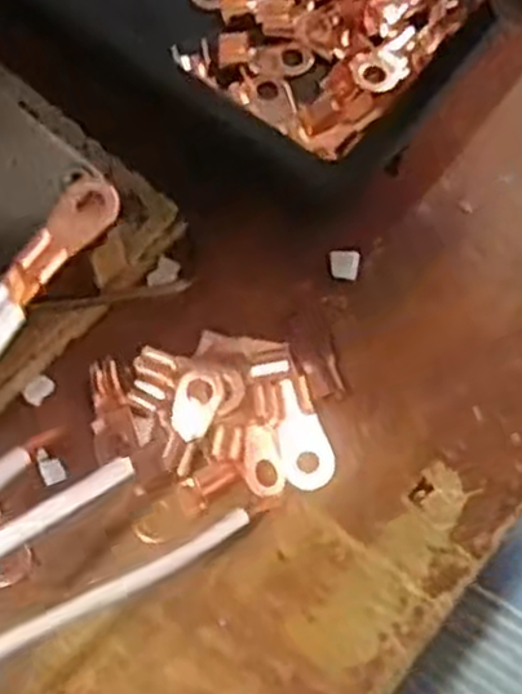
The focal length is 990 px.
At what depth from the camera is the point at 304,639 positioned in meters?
0.349

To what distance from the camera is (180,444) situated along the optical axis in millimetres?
368

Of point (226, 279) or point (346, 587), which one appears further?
point (226, 279)

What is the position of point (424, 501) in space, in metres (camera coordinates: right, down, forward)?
(0.060, 0.057, 0.370)

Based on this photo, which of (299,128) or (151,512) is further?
(299,128)

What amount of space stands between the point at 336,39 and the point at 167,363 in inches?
6.58

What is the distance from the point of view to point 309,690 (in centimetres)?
34.2

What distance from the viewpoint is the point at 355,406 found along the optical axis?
0.379m

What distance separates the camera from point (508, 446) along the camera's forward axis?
0.376 metres

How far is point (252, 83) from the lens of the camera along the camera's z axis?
426 millimetres

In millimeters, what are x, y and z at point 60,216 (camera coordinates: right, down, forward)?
(-65, -42, 316)

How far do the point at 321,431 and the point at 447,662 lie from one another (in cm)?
26.0

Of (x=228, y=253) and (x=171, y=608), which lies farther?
(x=228, y=253)

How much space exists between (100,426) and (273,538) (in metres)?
0.077

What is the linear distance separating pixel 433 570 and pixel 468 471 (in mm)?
39

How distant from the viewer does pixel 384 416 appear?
37.8 cm

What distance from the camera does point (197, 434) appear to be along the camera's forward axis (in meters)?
0.370

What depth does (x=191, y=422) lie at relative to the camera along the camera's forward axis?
0.371 m

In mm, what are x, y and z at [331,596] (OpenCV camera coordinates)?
(25, 89, 355)

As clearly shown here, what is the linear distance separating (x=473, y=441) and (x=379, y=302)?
0.066 metres

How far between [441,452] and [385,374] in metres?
0.036
